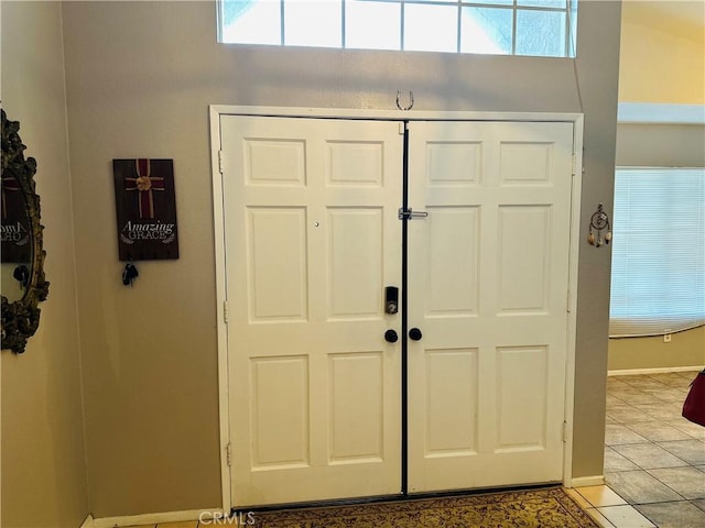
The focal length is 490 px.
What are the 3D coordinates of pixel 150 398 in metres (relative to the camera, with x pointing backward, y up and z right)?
(-2.40, -0.66, -1.00)

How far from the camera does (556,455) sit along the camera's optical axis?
8.93ft

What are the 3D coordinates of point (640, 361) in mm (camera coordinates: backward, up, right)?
(-4871, -974, 2878)

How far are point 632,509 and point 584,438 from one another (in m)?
0.40

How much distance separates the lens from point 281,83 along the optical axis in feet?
7.72

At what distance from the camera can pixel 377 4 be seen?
8.21ft

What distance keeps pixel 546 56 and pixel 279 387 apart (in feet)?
7.23

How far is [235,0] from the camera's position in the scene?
2383 millimetres

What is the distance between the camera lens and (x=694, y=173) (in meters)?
4.71

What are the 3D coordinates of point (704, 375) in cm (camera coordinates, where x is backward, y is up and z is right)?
(-221, -51, 159)

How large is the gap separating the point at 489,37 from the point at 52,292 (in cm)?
245

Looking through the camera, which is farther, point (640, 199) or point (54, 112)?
point (640, 199)

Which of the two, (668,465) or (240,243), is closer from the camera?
(240,243)

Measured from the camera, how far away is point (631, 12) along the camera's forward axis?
3738mm

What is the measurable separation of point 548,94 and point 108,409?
108 inches

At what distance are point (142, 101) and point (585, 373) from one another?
8.81ft

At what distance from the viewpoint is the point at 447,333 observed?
2.60 metres

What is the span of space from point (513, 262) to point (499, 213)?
0.27 metres

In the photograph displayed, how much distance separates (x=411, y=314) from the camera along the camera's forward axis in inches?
101

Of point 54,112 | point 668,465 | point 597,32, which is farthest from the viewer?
point 668,465

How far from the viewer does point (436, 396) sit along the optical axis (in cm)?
262

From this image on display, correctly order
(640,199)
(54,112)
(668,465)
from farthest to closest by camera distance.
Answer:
(640,199), (668,465), (54,112)
